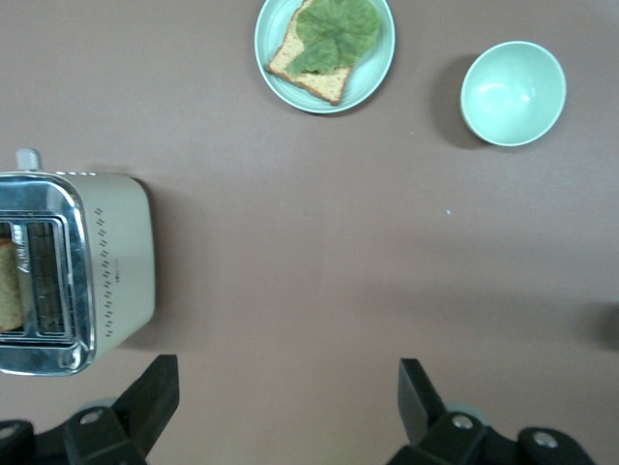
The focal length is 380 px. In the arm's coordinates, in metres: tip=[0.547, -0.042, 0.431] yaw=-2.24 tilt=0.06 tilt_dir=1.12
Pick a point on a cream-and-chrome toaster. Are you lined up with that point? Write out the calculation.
Cream-and-chrome toaster: at (78, 257)
Where the gripper would land: (323, 247)
Error right in the image: about -0.285 m
Error up in the image: about 0.013 m, ignoring height (the point only appears below the landing spot because of the viewpoint)
Image right, in the arm's axes = (cos(yaw), sin(yaw)) = (cos(-2.24), sin(-2.24)) = (-0.620, -0.784)
Image up, in the arm's axes = (-sin(yaw), cos(yaw)) = (0.784, -0.620)
Move = error right * image right + error up * image up = -0.285 * (-0.620, -0.784) + 0.013 * (0.784, -0.620) = (0.187, 0.215) m
Target = tip + move = (0.547, -0.042) + (0.187, 0.215) = (0.734, 0.173) m
Distance to move = sqrt(0.187^2 + 0.215^2) = 0.285 m
Lined up (within 0.02 m)? 0.285 >= 0.02, so no
